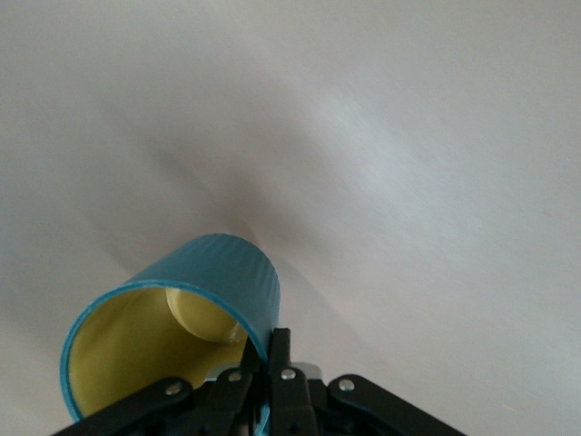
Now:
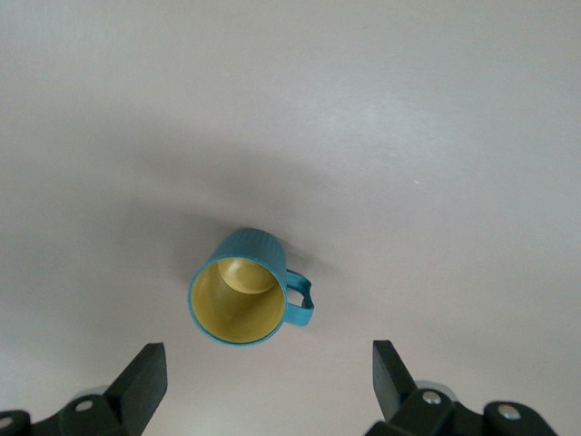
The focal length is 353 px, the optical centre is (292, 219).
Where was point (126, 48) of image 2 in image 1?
[241, 102]
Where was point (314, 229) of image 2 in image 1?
hidden
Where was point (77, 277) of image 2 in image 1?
[43, 334]
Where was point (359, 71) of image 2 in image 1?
[512, 262]
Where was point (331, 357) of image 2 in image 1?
out of view
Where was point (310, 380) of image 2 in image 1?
out of view
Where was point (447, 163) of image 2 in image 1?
[554, 405]
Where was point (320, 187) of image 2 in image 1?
[394, 366]
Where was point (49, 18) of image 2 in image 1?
[160, 20]
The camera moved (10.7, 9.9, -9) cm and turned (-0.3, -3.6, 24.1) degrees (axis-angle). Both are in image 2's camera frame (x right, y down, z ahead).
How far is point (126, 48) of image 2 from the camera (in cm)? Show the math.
Match in image 1: (241, 102)
Lens distortion: small
Corrected for the turn = (241, 102) rotated by (0.3, 3.6, -24.1) degrees = (220, 127)
Disparity in x = 220 - 126 = 94 px
Pixels from centre = 220 - 292 = -72 px
Depth = (focal length * move right - pixels from centre * move ahead) / disparity = (353 * 10.7 - (-72) * (-9)) / 94 = (3777.1 - 648) / 94 = 3129.1 / 94 = 33.3 cm
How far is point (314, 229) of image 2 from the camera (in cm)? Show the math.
Match in image 1: hidden, so can't triangulate
Depth ≈ 36.4 cm
